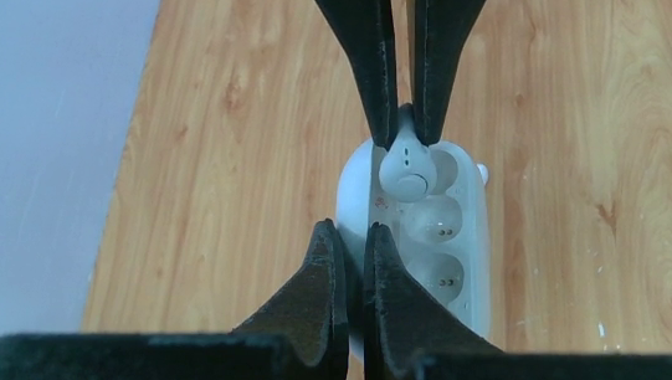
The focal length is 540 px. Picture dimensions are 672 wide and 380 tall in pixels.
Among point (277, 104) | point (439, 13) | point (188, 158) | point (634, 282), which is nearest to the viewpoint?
point (439, 13)

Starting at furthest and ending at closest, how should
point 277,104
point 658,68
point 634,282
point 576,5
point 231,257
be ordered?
point 277,104 → point 231,257 → point 576,5 → point 658,68 → point 634,282

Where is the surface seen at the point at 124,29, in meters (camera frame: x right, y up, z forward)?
(-0.247, 0.189, 0.635)

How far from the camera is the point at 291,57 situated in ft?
1.774

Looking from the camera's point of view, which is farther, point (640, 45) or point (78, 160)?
point (78, 160)

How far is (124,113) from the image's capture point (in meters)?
0.631

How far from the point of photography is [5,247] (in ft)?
1.669

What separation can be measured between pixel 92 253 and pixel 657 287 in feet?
1.731

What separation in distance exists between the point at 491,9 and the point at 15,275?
0.494 meters

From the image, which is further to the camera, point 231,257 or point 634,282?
point 231,257

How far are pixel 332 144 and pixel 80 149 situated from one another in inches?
11.15

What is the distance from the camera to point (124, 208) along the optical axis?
0.590 metres

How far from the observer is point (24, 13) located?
1.747 ft

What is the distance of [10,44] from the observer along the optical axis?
1.706ft

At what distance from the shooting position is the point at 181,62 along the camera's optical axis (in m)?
0.624

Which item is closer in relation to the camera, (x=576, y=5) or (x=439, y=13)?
(x=439, y=13)

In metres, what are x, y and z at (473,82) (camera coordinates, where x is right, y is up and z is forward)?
(0.113, 0.088, 0.431)

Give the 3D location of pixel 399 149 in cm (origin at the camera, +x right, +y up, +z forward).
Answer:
(1.7, 1.1, 14.2)

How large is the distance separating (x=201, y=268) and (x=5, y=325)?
0.183 meters

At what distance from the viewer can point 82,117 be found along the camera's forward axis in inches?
22.91

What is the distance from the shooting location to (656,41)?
0.369m

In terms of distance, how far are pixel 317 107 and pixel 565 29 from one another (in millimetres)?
225

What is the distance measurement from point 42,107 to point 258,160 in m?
0.226
